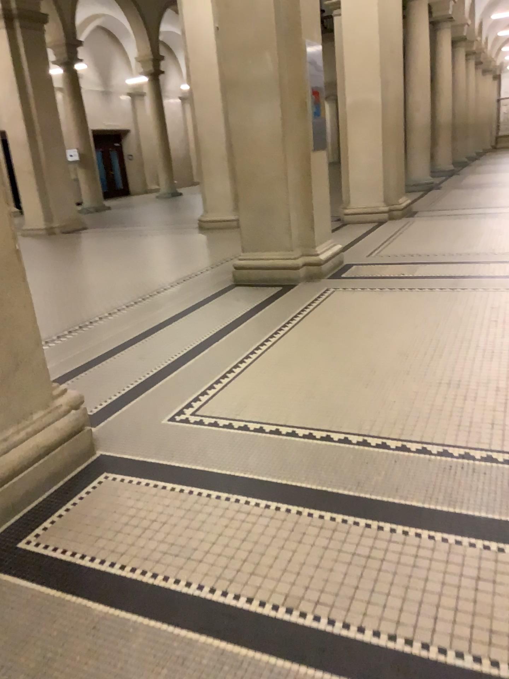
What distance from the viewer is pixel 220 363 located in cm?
346

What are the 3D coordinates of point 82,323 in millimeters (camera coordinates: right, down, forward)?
(-1389, -69, 4566)

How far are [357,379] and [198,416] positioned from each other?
0.87 m

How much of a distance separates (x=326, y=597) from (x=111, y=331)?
3127mm

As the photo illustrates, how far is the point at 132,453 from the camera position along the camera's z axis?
2477 millimetres

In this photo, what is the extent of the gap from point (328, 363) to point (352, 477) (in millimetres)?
1200

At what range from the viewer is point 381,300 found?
14.5 ft

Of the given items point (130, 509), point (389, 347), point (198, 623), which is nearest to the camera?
point (198, 623)

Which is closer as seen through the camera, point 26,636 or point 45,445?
point 26,636

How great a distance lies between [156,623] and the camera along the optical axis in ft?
5.06

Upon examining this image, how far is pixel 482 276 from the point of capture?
4.76 m

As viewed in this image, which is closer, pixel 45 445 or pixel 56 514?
pixel 56 514

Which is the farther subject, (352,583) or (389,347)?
(389,347)

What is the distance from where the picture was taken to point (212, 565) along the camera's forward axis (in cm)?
173

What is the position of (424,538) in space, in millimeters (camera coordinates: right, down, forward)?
(532, 642, 1750)

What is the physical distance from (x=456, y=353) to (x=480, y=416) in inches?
31.2

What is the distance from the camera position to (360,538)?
1.78 meters

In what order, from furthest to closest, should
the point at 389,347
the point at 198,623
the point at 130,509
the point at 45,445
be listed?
the point at 389,347
the point at 45,445
the point at 130,509
the point at 198,623

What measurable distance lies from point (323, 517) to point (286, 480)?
0.28 metres

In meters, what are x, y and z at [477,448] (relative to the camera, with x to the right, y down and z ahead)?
(0.88, 0.46, 2.21)

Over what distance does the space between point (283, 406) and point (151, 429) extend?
657mm

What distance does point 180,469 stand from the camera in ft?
7.59

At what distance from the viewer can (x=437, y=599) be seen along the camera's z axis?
152 cm
